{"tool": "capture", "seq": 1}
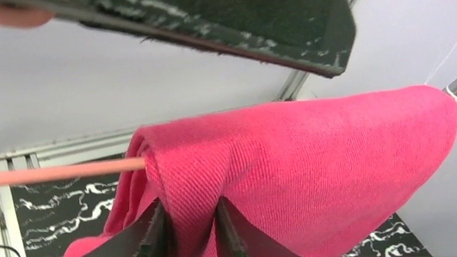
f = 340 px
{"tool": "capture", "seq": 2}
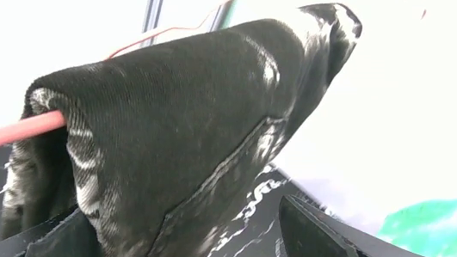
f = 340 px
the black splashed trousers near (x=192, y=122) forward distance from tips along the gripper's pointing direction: 9 millimeters.
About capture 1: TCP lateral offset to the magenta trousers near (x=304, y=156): 51 millimeters to the right.
